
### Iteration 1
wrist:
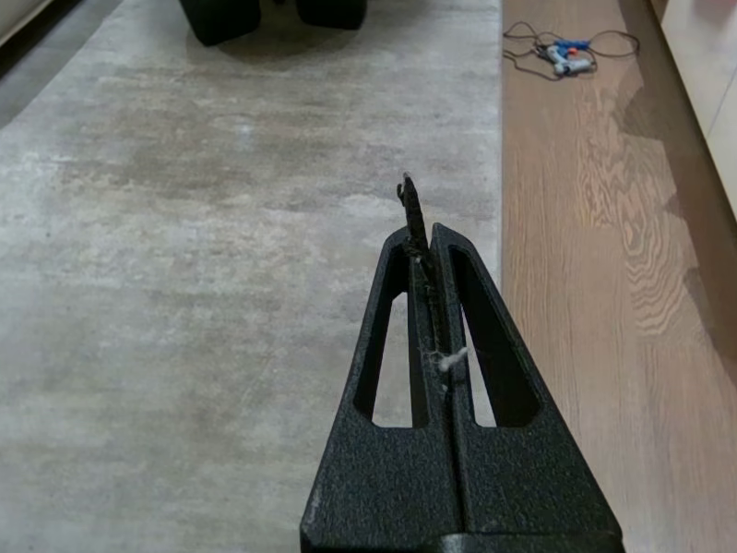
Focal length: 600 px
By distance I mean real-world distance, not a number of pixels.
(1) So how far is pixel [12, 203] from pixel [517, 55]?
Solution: 1.49 metres
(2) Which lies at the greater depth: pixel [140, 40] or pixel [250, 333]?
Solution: pixel [140, 40]

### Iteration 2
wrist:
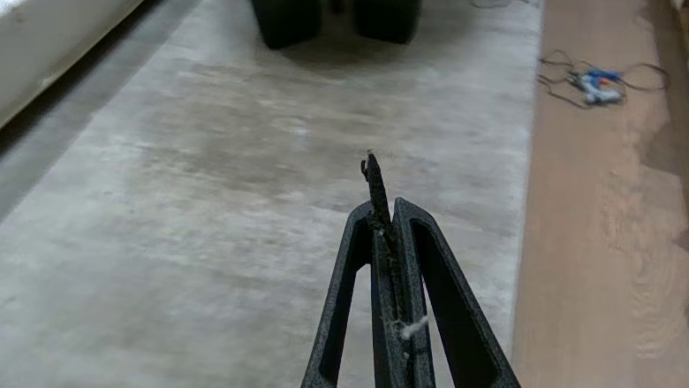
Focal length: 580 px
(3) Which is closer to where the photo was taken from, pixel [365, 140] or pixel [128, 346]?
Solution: pixel [128, 346]
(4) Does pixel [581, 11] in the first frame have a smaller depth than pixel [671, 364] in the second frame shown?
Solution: no
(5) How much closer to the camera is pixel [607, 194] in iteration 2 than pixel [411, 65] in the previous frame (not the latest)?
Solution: 0.25 metres
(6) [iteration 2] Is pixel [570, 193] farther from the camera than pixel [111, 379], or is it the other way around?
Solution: pixel [570, 193]
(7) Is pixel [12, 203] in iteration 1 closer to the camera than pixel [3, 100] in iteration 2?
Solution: yes
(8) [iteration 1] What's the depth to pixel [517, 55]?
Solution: 1.86 metres
